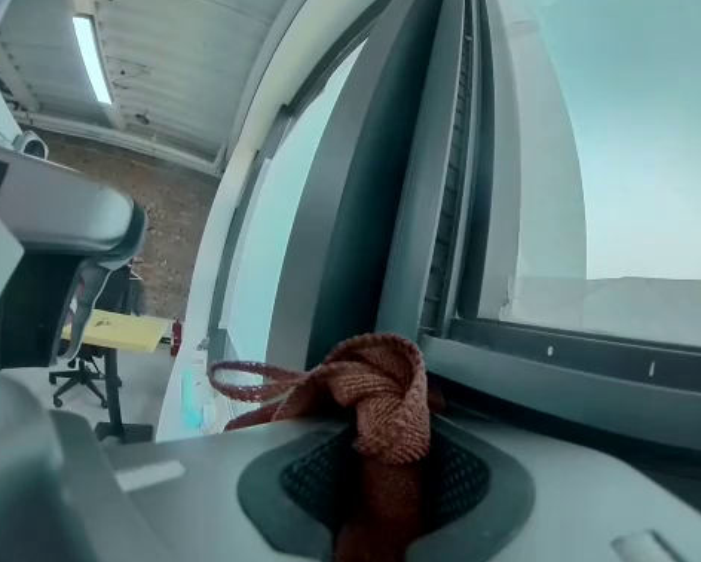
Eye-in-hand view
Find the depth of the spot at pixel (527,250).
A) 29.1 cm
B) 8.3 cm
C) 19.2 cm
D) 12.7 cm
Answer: D
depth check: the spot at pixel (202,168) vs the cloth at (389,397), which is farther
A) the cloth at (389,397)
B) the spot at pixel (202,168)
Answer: B
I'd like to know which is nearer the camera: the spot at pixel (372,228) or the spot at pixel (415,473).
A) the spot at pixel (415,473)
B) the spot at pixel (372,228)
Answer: A
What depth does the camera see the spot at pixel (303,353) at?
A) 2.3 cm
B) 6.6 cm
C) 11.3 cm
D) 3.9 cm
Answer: C
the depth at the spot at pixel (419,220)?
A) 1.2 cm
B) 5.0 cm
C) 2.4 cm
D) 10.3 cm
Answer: D
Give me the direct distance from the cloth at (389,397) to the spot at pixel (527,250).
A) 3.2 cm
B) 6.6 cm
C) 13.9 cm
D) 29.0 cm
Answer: C
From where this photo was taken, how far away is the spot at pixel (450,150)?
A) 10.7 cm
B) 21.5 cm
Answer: A
